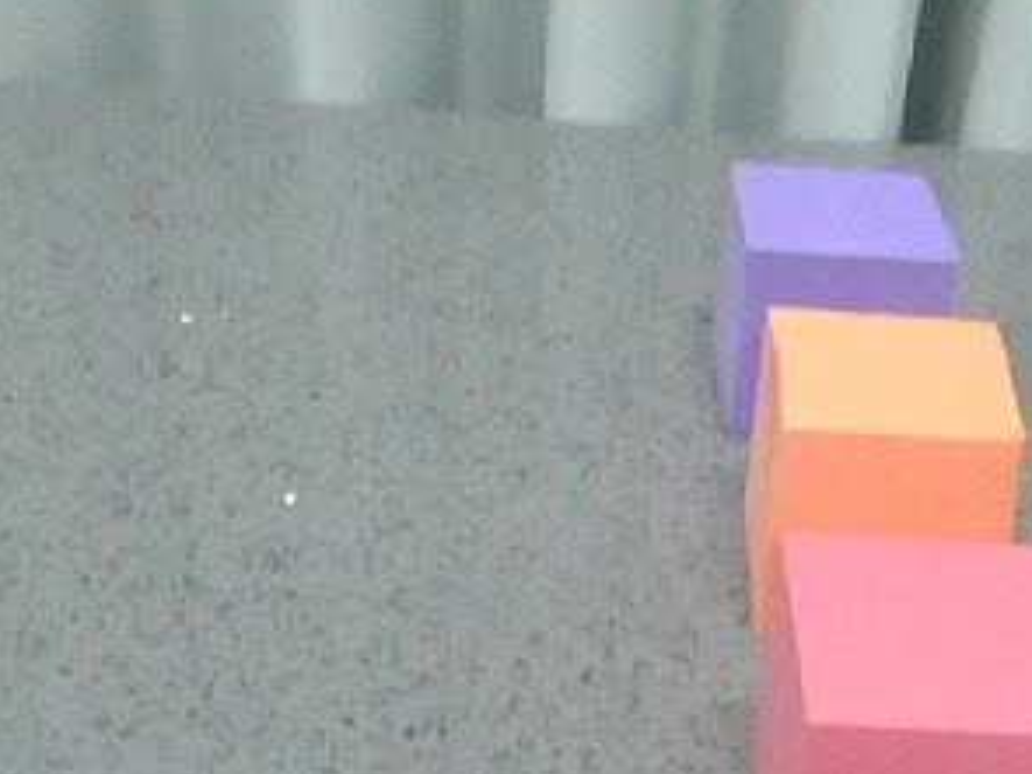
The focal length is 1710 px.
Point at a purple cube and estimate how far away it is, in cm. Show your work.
Location: (816, 236)
Opposite edges: (724, 296), (951, 309)
Apparent span = sqrt((951 - 724)^2 + (309 - 296)^2) = 227 px
Actual span ≈ 6.5 cm
Depth = focal length * actual span / apparent span = 1710 * 6.5 / 227 = 49.0 cm
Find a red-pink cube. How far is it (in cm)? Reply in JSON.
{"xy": [939, 698], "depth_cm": 31.7}
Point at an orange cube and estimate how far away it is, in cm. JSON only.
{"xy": [893, 436], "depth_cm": 39.3}
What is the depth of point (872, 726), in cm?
30.9
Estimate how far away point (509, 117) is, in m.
0.686
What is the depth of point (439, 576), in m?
0.433
